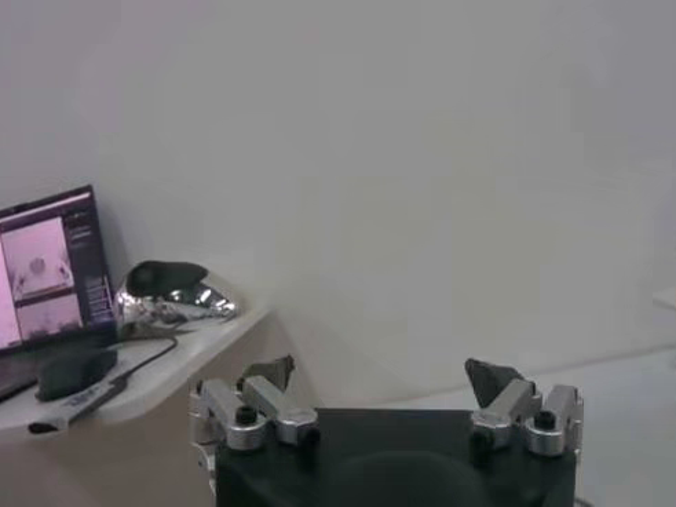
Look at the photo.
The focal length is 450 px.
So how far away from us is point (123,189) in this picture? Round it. roughly 78 centimeters
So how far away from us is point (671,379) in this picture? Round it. roughly 56 centimeters
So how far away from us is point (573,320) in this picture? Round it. roughly 66 centimeters
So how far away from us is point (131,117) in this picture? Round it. roughly 75 centimeters
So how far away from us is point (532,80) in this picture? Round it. roughly 62 centimeters
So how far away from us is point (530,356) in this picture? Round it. roughly 68 centimeters
